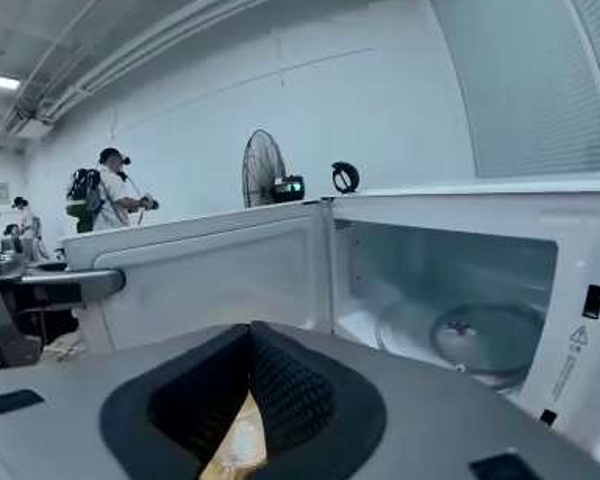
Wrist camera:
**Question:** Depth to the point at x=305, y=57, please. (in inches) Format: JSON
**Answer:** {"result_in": 68}

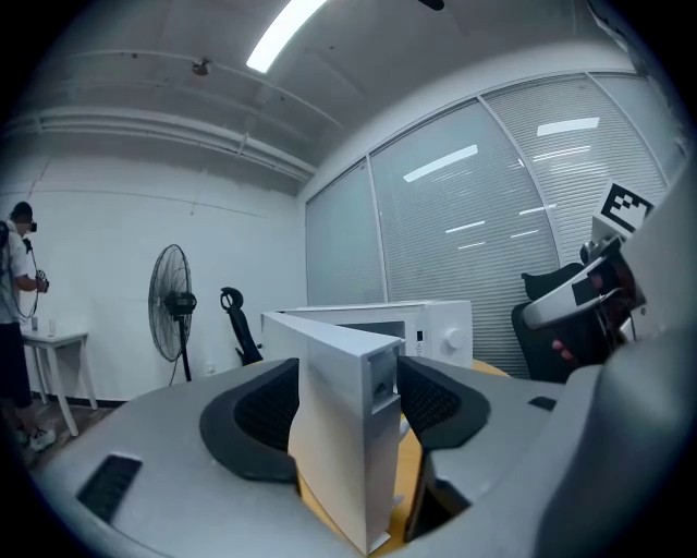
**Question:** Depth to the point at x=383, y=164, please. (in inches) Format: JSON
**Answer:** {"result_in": 50}

